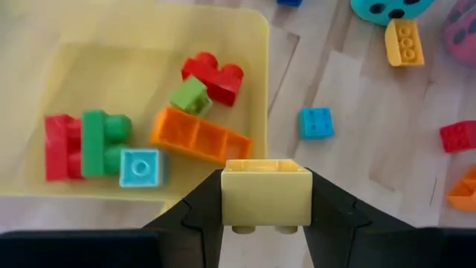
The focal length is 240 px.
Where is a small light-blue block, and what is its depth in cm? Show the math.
Location: (140, 167)
Edges: (142, 149), (142, 187)
Size in pixels = 187 - 149 = 38 px
Real size ~ 3.4 cm
Depth = focal length * real size / size in pixels = 240 * 3.4 / 38 = 21.5 cm
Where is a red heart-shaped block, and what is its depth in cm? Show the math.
Location: (214, 76)
Edges: (184, 64), (239, 88)
Size in pixels = sqrt((239 - 184)**2 + (88 - 64)**2) = 60 px
Real size ~ 6.4 cm
Depth = focal length * real size / size in pixels = 240 * 6.4 / 60 = 25.6 cm
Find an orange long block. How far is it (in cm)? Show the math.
Location: (199, 136)
Edges: (153, 122), (250, 153)
Size in pixels = sqrt((250 - 153)**2 + (153 - 122)**2) = 102 px
Real size ~ 9.9 cm
Depth = focal length * real size / size in pixels = 240 * 9.9 / 102 = 23.3 cm
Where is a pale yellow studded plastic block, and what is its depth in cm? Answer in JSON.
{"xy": [266, 192], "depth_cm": 8.4}
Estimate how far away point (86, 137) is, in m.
0.23
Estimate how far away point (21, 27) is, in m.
0.28
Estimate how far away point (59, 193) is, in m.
0.25
